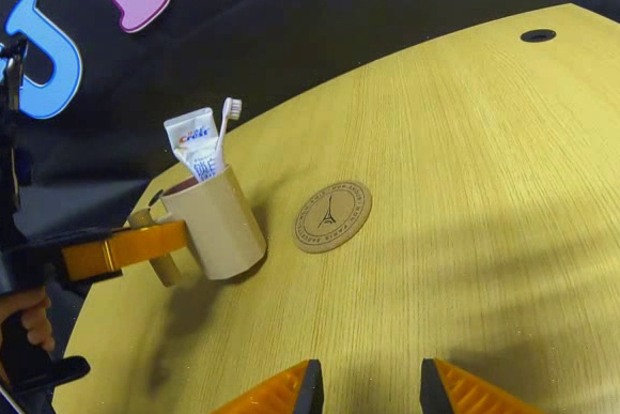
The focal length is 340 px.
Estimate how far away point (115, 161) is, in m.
0.73
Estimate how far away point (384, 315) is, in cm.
22.8
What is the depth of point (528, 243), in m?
0.20
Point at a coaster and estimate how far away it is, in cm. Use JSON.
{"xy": [335, 212], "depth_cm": 33.3}
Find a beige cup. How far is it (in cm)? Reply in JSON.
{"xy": [206, 203], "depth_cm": 29.6}
